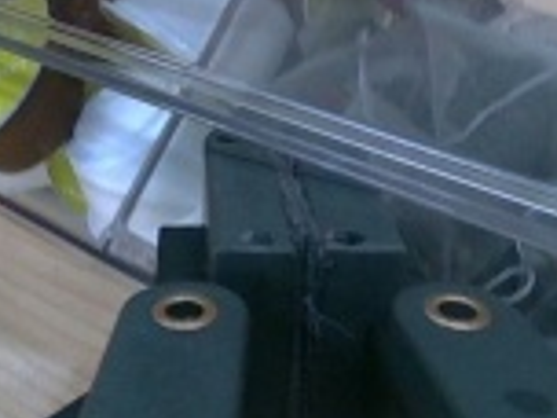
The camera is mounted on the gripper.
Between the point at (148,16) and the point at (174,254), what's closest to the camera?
the point at (174,254)
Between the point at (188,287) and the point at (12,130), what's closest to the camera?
the point at (188,287)
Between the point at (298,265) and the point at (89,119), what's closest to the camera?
the point at (298,265)
